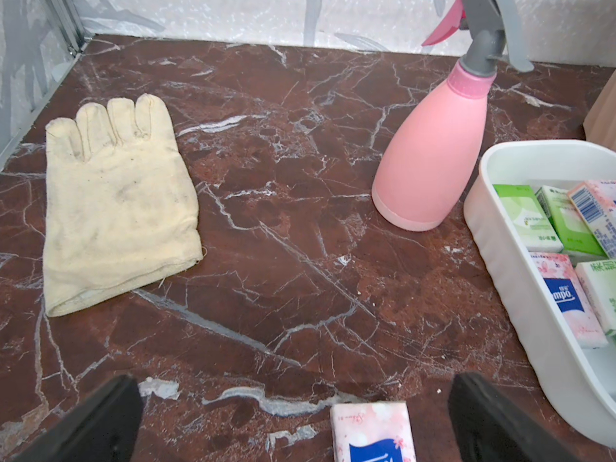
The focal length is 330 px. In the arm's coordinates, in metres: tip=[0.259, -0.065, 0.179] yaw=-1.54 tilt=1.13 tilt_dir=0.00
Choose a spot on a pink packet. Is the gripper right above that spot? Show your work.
Pink packet: at (553, 264)
Where the gripper would land: (278, 440)
Offset right in the picture ≈ 0.239 m
Offset up in the picture ≈ 0.118 m
Picture right, in the arm's axes = (cos(yaw), sin(yaw)) = (cos(-1.54), sin(-1.54)) = (0.031, -1.000)
Picture up, in the arm's axes = (-sin(yaw), cos(yaw)) = (1.000, 0.031)
Move = offset right × picture right + offset up × picture up = 0.239 × (0.031, -1.000) + 0.118 × (1.000, 0.031) = (0.125, -0.235) m
Goal = tip + move = (0.259, -0.065) + (0.125, -0.235) = (0.384, -0.300) m
Length of the move = √(0.125² + (-0.235)²) = 0.266 m
Lined up (within 0.02 m)? 0.266 ≥ 0.02, so no
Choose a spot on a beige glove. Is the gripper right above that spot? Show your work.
Beige glove: at (122, 203)
Where the gripper would land: (278, 440)
Offset right in the picture ≈ -0.161 m
Offset up in the picture ≈ 0.184 m
Picture right, in the arm's axes = (cos(yaw), sin(yaw)) = (cos(-1.54), sin(-1.54)) = (0.031, -1.000)
Picture up, in the arm's axes = (-sin(yaw), cos(yaw)) = (1.000, 0.031)
Move = offset right × picture right + offset up × picture up = -0.161 × (0.031, -1.000) + 0.184 × (1.000, 0.031) = (0.179, 0.167) m
Goal = tip + move = (0.259, -0.065) + (0.179, 0.167) = (0.438, 0.102) m
Length of the move = √(0.179² + 0.167²) = 0.245 m
Lined up (within 0.02 m)? 0.245 ≥ 0.02, so no
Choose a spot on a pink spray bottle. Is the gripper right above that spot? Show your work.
Pink spray bottle: at (430, 157)
Where the gripper would land: (278, 440)
Offset right in the picture ≈ 0.121 m
Offset up in the picture ≈ 0.179 m
Picture right, in the arm's axes = (cos(yaw), sin(yaw)) = (cos(-1.54), sin(-1.54)) = (0.031, -1.000)
Picture up, in the arm's axes = (-sin(yaw), cos(yaw)) = (1.000, 0.031)
Move = offset right × picture right + offset up × picture up = 0.121 × (0.031, -1.000) + 0.179 × (1.000, 0.031) = (0.183, -0.115) m
Goal = tip + move = (0.259, -0.065) + (0.183, -0.115) = (0.442, -0.180) m
Length of the move = √(0.183² + (-0.115)²) = 0.216 m
Lined up (within 0.02 m)? 0.216 ≥ 0.02, so no
